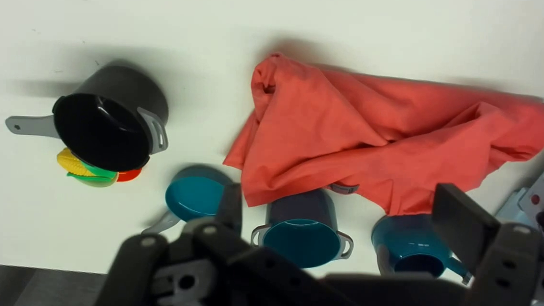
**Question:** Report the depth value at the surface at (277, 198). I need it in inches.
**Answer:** 21.2 inches

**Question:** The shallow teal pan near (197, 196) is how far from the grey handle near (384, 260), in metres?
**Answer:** 0.314 metres

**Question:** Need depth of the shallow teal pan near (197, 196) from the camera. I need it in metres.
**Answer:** 0.582 metres

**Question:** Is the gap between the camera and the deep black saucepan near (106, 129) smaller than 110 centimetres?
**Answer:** Yes

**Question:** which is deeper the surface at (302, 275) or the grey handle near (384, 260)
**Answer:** The grey handle near (384, 260)

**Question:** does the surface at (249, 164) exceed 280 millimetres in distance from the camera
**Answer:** Yes

